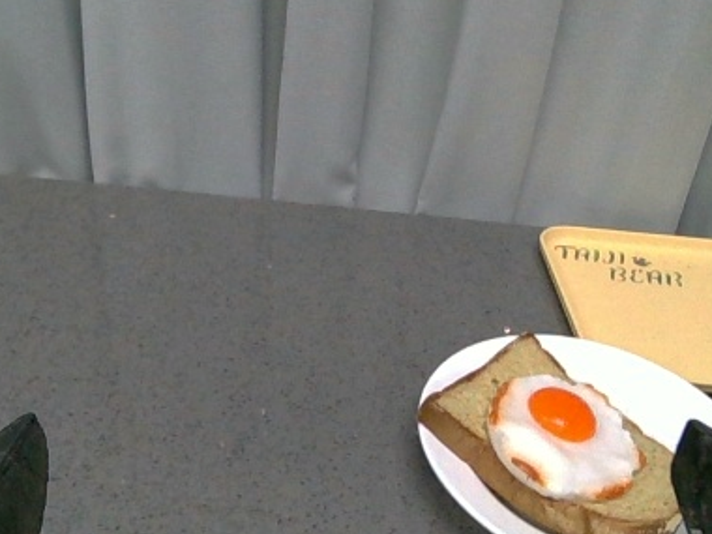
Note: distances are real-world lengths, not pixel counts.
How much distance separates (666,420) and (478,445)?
14.5 cm

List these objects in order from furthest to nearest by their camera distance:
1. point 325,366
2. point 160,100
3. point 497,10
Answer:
point 160,100, point 497,10, point 325,366

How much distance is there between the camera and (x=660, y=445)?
0.453 meters

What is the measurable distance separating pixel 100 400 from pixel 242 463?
11.0cm

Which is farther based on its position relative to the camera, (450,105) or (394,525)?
(450,105)

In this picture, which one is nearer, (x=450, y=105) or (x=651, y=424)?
(x=651, y=424)

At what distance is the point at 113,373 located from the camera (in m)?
0.500

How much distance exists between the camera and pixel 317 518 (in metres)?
0.413

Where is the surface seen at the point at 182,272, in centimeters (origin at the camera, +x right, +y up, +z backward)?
(-14.7, -0.5, -62.2)

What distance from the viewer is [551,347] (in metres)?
0.534

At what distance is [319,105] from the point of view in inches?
27.45

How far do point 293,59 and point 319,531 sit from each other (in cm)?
42.5

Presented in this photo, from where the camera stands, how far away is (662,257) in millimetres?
731

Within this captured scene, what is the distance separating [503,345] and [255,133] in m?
0.330

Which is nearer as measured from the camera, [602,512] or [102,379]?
[602,512]

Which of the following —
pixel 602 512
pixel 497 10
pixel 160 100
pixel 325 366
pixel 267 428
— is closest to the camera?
pixel 602 512

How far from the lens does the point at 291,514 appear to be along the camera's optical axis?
1.355ft

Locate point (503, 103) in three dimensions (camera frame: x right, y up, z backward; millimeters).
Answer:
(130, 145, -690)

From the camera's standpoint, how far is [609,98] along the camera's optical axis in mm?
692

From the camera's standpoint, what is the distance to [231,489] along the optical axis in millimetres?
422

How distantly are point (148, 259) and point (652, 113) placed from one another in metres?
0.464

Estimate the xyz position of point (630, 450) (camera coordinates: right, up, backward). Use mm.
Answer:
(154, -104, -431)

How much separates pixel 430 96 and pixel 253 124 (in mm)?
165
